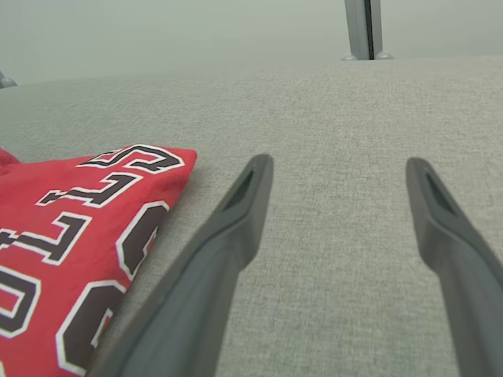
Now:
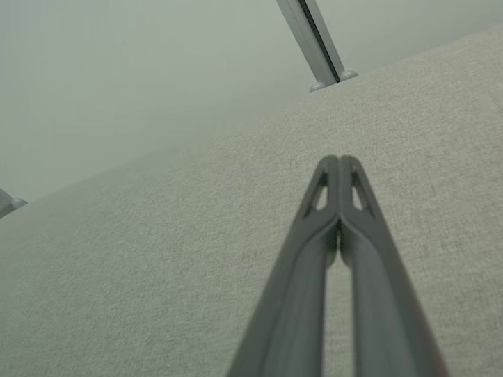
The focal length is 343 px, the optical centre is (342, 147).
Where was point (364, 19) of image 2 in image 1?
[421, 6]
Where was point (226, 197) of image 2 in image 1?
[249, 139]
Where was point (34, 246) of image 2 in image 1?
[19, 129]
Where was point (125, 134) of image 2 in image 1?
[139, 47]
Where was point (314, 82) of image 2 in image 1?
[348, 53]
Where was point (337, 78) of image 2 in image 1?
[371, 57]
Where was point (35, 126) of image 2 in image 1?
[48, 10]
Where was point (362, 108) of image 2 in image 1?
[415, 91]
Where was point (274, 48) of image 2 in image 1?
[320, 6]
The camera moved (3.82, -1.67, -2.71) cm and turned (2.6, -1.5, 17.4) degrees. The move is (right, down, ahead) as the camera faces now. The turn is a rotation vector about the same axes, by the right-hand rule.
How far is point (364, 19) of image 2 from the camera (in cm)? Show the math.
In image 1: (421, 6)
Lens distortion: small
Corrected for the turn = (421, 6) rotated by (-2.6, 1.5, -17.4) degrees = (386, 5)
Disparity in x = 386 - 364 = 22 px
Pixels from centre = 386 - 342 = 44 px
Depth = (focal length * move right - pixels from centre * move ahead) / disparity = (343 * 3.82 - 44 * (-2.71)) / 22 = (1310.26 - (-119.24)) / 22 = 1429.5 / 22 = 65.0 cm
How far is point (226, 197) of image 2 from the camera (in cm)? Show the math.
In image 1: (249, 139)
Lens distortion: small
Corrected for the turn = (249, 139) rotated by (-2.6, 1.5, -17.4) degrees = (262, 181)
Disparity in x = 262 - 226 = 36 px
Pixels from centre = 262 - 342 = -80 px
Depth = (focal length * move right - pixels from centre * move ahead) / disparity = (343 * 3.82 - (-80) * (-2.71)) / 36 = (1310.26 - 216.8) / 36 = 1093.46 / 36 = 30.4 cm
